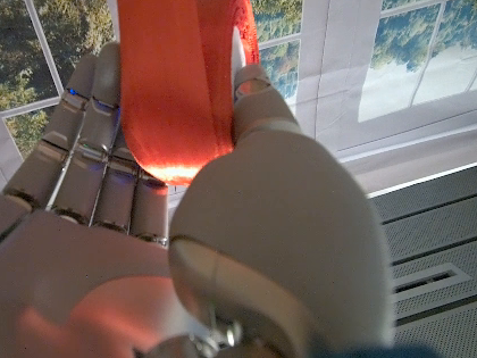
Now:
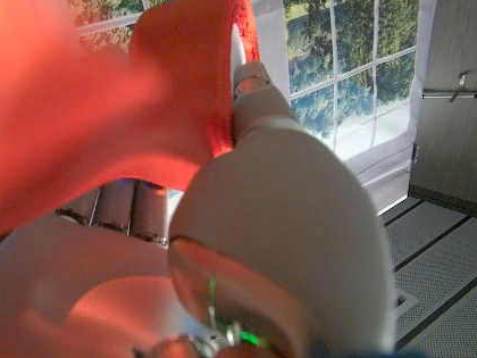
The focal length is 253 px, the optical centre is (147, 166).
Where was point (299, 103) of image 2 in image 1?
[388, 24]
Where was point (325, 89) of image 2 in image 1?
[427, 9]
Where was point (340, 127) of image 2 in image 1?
[433, 60]
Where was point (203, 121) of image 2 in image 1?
moved
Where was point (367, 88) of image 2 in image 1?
out of view
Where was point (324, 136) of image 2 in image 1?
[409, 69]
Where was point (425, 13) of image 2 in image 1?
out of view
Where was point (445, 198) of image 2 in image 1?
out of view
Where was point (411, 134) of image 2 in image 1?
out of view
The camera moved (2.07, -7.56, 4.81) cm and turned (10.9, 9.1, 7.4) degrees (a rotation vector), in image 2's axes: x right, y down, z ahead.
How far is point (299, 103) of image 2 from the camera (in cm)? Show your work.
In image 1: (388, 24)
Lens distortion: small, but non-square pixels can throw off triangulation
Depth ~ 53.9 cm
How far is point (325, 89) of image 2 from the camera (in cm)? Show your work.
In image 1: (427, 9)
Lens distortion: small, but non-square pixels can throw off triangulation
Depth ~ 55.4 cm
